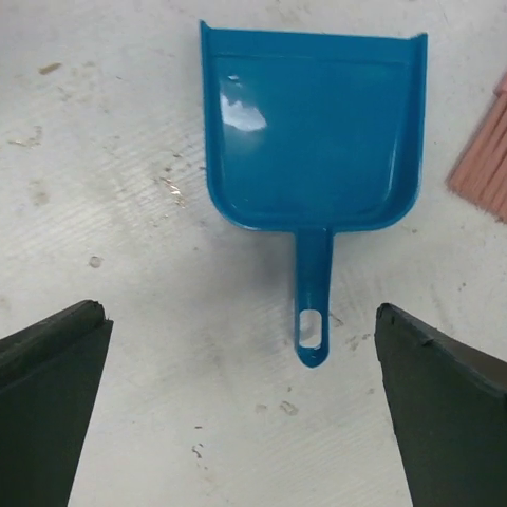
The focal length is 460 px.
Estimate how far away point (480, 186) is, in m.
0.270
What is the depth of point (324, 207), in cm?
26.7
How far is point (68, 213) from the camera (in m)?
0.261
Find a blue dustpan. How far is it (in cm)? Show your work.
Position in the image: (314, 97)
Endpoints: (297, 352), (314, 35)
Size in pixels = sqrt((314 - 297)^2 + (352 - 35)^2) = 317 px
True size ≈ 18.2 cm
Depth = focal length * true size / size in pixels = 460 * 18.2 / 317 = 26.4 cm
